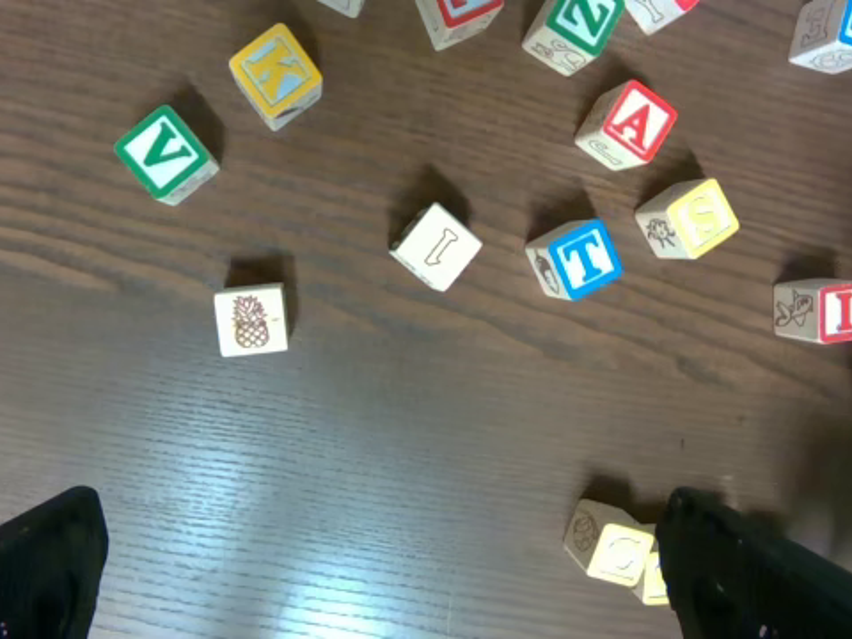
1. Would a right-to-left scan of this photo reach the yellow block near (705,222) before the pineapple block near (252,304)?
yes
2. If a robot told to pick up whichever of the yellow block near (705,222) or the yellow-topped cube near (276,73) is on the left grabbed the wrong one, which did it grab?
the yellow block
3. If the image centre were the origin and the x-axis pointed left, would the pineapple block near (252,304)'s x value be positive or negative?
positive
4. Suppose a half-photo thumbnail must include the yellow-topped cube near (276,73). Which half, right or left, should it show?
left
